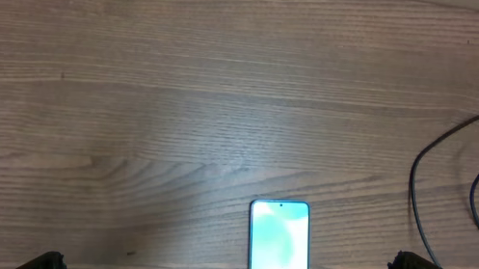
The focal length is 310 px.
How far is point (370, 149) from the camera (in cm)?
41.9
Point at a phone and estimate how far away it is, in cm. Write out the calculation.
Position in the image: (279, 216)
Opposite edges: (250, 265), (308, 267)
Apparent size = sqrt((308 - 250)^2 + (267 - 265)^2) = 58 px
Actual size ≈ 7.3 cm
Distance from the camera = focal length * actual size / apparent size = 310 * 7.3 / 58 = 39.0 cm
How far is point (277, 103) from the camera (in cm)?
40.1
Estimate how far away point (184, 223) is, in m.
0.373
